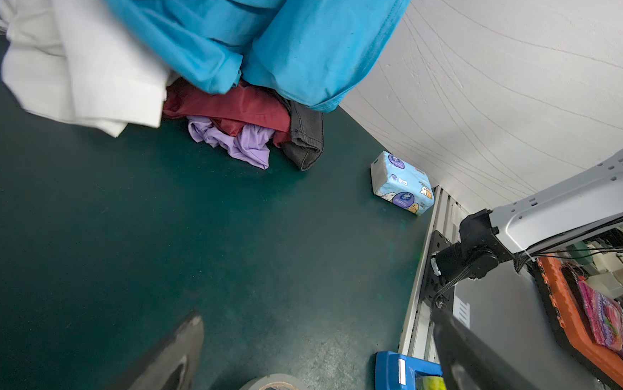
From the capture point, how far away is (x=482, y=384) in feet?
0.226

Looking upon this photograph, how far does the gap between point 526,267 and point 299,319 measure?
0.826 meters

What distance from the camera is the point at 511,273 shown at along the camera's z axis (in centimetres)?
68.5

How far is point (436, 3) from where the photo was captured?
541mm

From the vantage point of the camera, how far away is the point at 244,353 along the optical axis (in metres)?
0.280

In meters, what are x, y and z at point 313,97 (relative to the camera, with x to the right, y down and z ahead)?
(0.003, -0.116, 0.306)

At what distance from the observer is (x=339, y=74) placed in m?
0.290

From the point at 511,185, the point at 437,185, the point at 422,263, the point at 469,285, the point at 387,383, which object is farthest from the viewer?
the point at 437,185

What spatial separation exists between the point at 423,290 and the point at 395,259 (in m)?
0.073

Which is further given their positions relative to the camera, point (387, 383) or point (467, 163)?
point (467, 163)

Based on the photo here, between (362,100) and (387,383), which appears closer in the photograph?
(387,383)

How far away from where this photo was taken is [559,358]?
1.866ft

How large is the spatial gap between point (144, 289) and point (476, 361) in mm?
310

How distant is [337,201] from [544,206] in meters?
0.334

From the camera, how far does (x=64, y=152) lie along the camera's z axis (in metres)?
0.303

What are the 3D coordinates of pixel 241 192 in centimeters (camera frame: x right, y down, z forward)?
(-11.3, -0.4, 39.4)

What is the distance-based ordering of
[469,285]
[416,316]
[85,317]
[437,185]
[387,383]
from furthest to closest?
[437,185], [469,285], [416,316], [387,383], [85,317]

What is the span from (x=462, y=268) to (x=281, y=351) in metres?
0.365

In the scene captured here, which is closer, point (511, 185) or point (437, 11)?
point (437, 11)

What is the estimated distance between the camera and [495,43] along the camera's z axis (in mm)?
514

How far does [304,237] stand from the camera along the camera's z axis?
406mm

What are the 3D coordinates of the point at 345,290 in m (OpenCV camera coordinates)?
(0.056, 0.145, 0.388)

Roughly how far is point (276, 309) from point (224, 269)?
8.5 cm
